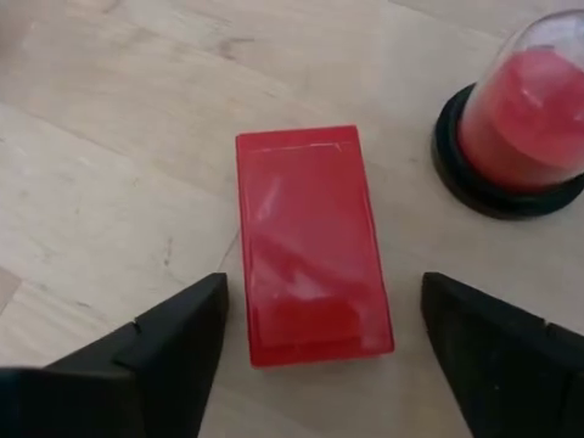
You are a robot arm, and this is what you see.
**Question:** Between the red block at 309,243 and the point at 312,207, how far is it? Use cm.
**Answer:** 1.0 cm

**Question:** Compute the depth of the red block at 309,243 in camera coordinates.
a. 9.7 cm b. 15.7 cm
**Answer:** a. 9.7 cm

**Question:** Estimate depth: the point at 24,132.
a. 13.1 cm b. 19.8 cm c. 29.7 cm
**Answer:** a. 13.1 cm

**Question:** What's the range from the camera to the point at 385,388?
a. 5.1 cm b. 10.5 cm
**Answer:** b. 10.5 cm

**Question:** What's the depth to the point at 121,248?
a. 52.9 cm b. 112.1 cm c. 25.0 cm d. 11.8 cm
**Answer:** d. 11.8 cm

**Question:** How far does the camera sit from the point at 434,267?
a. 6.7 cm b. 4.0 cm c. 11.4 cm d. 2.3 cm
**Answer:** c. 11.4 cm

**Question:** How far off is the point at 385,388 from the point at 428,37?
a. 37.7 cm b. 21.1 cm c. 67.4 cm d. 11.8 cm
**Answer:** d. 11.8 cm

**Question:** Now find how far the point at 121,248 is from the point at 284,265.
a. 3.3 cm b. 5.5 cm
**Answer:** b. 5.5 cm

